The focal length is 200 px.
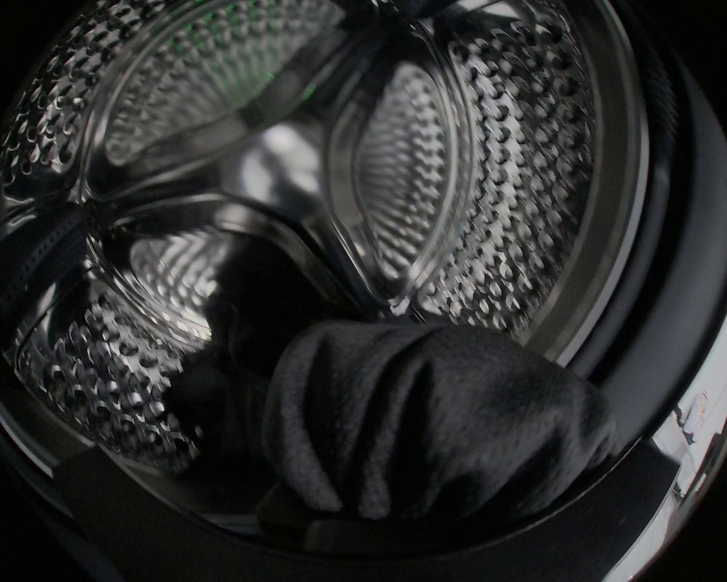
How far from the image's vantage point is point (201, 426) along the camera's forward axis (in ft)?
0.389

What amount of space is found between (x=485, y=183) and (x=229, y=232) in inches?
12.69

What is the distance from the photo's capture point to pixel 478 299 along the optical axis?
248mm

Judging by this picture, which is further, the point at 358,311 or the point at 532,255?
the point at 358,311

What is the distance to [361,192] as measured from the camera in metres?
0.202

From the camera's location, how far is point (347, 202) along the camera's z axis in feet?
0.657

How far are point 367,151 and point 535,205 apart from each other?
200 mm

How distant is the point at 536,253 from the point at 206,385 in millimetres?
369

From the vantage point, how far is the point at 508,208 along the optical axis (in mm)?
202

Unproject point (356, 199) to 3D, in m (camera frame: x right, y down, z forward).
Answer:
(-0.008, -0.099, 0.204)

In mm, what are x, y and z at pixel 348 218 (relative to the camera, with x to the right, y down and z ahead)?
(-16, -80, 213)

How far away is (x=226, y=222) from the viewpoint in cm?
17.0

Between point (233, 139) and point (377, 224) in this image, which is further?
point (377, 224)

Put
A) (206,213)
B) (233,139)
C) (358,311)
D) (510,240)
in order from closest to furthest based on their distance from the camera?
1. (233,139)
2. (206,213)
3. (510,240)
4. (358,311)

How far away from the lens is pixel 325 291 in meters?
0.264

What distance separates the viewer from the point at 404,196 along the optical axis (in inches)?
9.58

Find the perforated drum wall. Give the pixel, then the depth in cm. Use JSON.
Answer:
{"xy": [500, 151], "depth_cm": 18.5}

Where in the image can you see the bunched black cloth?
(439, 417)

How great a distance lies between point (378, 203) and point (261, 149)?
141 millimetres
